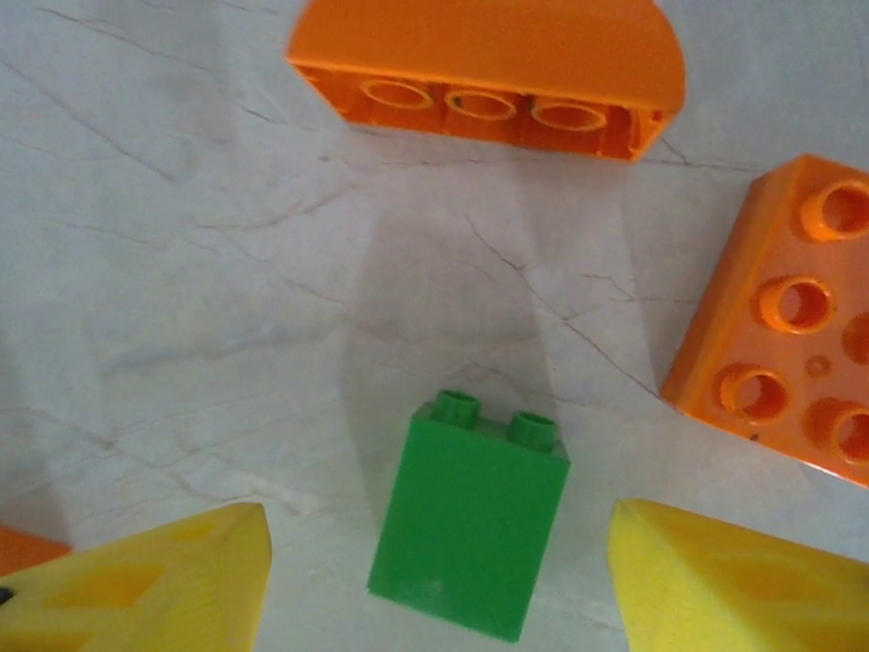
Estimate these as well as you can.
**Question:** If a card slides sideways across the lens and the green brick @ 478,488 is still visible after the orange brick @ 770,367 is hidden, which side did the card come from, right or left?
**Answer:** right

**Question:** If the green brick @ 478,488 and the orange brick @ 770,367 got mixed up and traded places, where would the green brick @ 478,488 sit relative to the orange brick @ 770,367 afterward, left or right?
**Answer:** right

